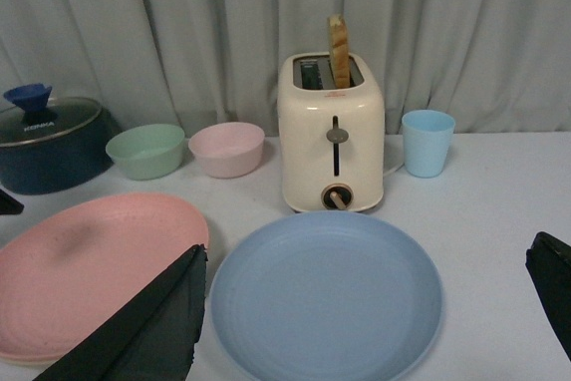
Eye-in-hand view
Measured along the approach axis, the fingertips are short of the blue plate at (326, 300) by 20 cm.
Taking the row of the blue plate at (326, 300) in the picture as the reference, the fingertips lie above it.
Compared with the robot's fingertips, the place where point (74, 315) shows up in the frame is lower.
